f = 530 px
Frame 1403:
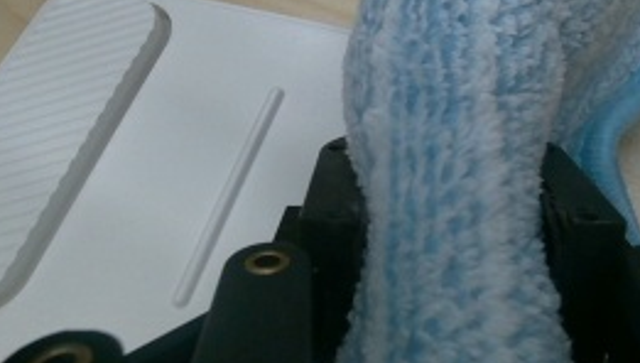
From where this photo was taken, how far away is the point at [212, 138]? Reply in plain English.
Estimated at 0.152 m.
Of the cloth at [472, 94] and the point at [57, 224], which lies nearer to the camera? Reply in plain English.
The cloth at [472, 94] is nearer the lens.
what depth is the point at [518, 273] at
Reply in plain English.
Approximately 0.067 m.
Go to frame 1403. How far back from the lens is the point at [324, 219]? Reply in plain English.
It's 0.074 m away.
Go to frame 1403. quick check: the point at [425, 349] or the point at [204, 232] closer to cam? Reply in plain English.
The point at [425, 349] sits closer.
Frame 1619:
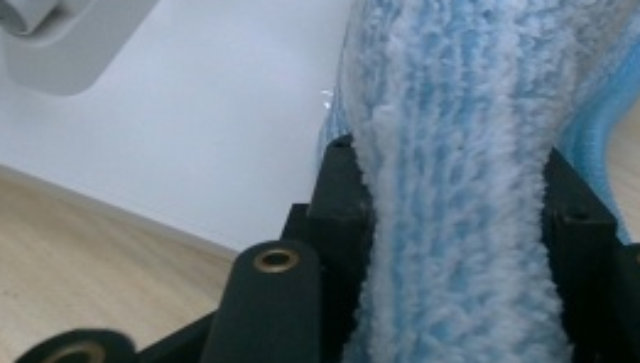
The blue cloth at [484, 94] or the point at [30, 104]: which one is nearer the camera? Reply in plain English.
The blue cloth at [484, 94], I think.
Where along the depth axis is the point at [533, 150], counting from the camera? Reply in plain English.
It's roughly 0.073 m from the lens.
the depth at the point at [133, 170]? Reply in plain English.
0.130 m from the camera.
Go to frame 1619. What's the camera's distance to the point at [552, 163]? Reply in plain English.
0.082 m or so.
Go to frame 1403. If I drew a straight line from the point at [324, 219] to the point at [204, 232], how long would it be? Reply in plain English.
About 0.070 m apart.
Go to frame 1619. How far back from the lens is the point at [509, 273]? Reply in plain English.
Looks like 0.066 m.
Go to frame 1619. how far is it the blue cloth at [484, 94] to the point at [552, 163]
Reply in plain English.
Best guess: 0.019 m.
